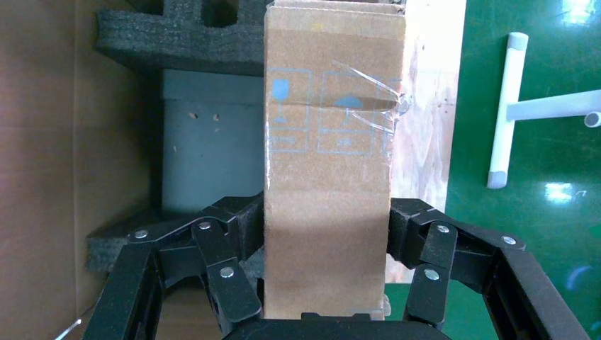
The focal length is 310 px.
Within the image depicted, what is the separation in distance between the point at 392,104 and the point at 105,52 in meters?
0.371

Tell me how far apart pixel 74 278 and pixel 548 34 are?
2.261 feet

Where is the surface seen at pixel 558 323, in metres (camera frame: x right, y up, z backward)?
(0.060, -0.036, -0.073)

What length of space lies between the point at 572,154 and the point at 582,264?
196 mm

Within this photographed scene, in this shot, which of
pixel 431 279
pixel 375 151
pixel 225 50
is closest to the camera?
pixel 431 279

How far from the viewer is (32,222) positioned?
0.281 meters

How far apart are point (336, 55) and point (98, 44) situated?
346 millimetres

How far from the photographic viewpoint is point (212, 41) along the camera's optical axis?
1.173 ft

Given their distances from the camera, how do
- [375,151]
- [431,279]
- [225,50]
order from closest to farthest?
[431,279] < [375,151] < [225,50]

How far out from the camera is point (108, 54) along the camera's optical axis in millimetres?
360

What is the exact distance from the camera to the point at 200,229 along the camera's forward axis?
10.6 cm

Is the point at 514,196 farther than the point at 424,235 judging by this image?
Yes

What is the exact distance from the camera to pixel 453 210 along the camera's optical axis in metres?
0.484

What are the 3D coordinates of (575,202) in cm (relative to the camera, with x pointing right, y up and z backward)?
(44.2, -4.7, -49.6)

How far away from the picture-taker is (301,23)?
0.112m

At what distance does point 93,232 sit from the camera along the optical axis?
1.194ft

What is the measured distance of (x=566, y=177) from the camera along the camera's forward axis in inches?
19.16

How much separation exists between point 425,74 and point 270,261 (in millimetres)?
404

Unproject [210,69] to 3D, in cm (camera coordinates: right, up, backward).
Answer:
(-12.1, 13.8, -40.7)

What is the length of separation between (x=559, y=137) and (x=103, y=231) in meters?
0.662

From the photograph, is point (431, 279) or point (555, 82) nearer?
point (431, 279)

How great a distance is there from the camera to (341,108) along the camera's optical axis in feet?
0.385

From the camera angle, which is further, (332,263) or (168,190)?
(168,190)
